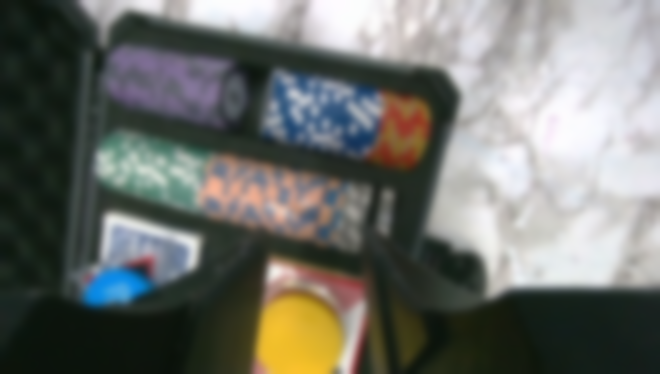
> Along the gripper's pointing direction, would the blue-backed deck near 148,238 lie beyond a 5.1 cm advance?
No
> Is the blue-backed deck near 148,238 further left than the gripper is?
Yes
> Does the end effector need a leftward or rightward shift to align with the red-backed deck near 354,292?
right
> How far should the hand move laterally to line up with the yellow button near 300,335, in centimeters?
left: 1.1
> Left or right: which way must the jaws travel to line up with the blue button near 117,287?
left
